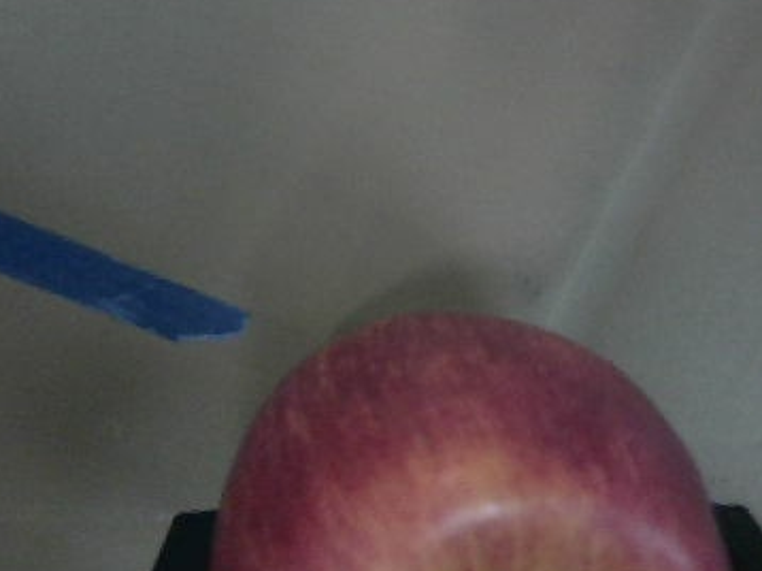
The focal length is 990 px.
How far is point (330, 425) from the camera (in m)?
0.129
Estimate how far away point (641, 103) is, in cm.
17.7
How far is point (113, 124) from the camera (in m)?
0.165
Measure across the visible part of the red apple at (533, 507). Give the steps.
True span ≈ 6.4 cm
Edge pixels: (220, 507), (707, 507)
Span in pixels = 707 - 220 = 487 px
